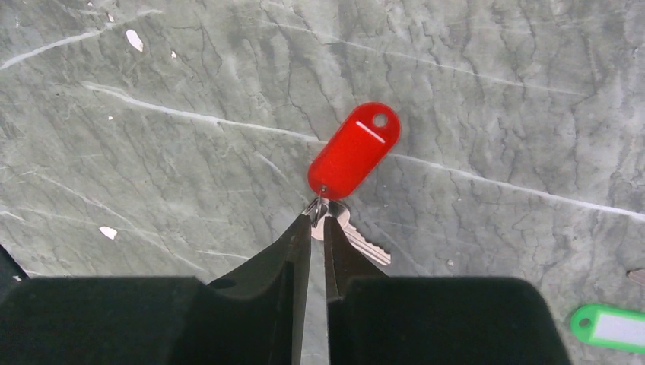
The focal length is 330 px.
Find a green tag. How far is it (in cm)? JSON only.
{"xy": [608, 326], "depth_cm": 17.2}
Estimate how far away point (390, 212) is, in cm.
15.5
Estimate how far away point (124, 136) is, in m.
0.148
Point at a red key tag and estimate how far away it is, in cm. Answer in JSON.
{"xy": [366, 137], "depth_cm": 13.3}
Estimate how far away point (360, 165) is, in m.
0.138
